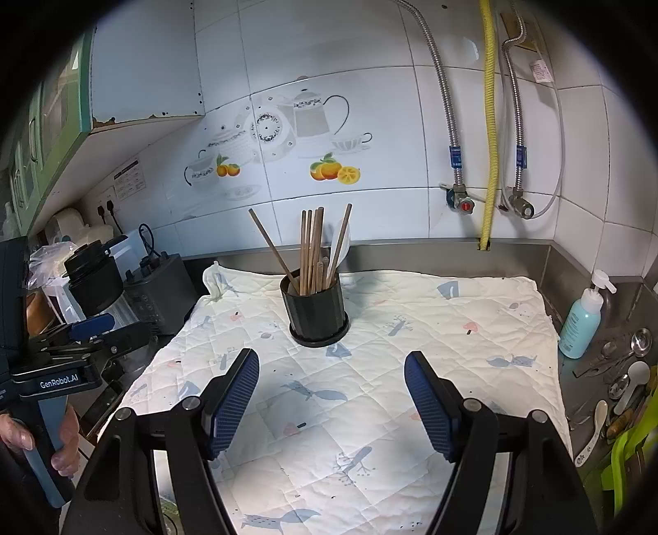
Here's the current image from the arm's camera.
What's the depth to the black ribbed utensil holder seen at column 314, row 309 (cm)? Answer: The camera is 40.5cm from the black ribbed utensil holder seen at column 314, row 309.
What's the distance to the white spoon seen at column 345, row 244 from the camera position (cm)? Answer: Looks like 42.2cm.
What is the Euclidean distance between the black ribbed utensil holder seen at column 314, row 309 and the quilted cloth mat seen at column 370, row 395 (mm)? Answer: They're about 161mm apart.
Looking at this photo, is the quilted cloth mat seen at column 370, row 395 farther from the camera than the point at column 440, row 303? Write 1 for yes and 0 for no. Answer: 0
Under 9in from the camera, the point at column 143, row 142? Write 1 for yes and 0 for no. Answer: 0
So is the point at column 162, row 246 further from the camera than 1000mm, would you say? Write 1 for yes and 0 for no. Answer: 0
